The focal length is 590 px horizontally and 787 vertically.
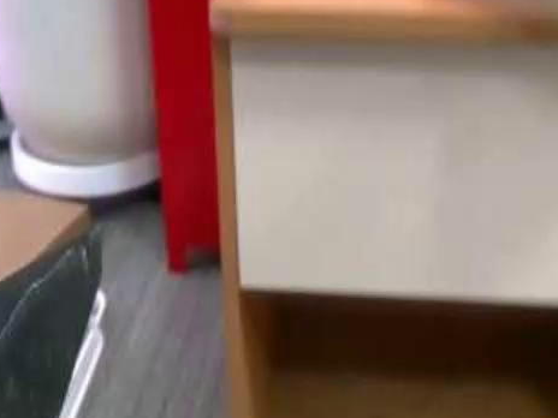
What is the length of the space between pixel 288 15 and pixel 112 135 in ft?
2.430

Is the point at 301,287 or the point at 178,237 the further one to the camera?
the point at 178,237

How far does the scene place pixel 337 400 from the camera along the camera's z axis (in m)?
0.668

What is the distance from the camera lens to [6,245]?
95.7 centimetres

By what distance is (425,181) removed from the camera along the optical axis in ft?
1.318

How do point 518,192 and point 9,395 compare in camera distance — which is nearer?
point 9,395

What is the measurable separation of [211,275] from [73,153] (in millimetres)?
305

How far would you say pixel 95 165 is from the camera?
3.493 ft

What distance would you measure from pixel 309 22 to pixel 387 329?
46.7cm

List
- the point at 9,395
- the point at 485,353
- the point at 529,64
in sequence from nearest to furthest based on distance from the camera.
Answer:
the point at 9,395
the point at 529,64
the point at 485,353

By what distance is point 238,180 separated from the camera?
41.7 centimetres

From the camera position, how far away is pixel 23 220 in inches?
40.08

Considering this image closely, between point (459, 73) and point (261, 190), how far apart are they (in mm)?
145

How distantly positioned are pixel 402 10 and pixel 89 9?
71.8 cm

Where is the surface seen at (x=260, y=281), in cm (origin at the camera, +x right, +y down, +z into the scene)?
(-1.4, 4.1, 44.5)

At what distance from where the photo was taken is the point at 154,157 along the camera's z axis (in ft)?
3.614

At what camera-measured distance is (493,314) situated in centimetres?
78.0

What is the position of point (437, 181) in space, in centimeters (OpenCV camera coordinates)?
(10.8, -1.4, 40.1)

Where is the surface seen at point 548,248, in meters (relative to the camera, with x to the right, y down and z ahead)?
(0.191, 0.021, 0.411)

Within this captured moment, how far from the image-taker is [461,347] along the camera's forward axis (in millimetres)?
733

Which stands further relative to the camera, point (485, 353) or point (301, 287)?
point (485, 353)

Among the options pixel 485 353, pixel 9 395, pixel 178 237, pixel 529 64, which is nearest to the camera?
pixel 9 395

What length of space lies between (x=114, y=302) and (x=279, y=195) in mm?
579
